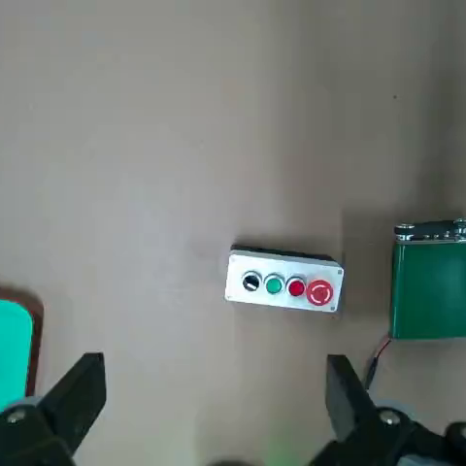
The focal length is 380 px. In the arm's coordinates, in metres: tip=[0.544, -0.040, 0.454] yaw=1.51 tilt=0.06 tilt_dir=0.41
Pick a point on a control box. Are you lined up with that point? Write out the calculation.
Control box: at (285, 282)
Spot straight below the gripper: (230, 219)
Error right in the picture ≈ 0.081 m
Error up in the picture ≈ -0.086 m
Picture right, in the arm's axes = (cos(yaw), sin(yaw)) = (cos(1.51), sin(1.51)) = (0.061, 0.998)
Picture up, in the arm's axes = (-sin(yaw), cos(yaw)) = (-0.998, 0.061)
Move = error right · picture right + error up · picture up = 0.081 · (0.061, 0.998) + (-0.086) · (-0.998, 0.061) = (0.091, 0.076) m
New position = tip + move = (0.544, -0.040) + (0.091, 0.076) = (0.635, 0.036) m
Distance to move = √(0.091² + 0.076²) = 0.119 m
Lined up (within 0.02 m)? 0.119 ≥ 0.02, so no
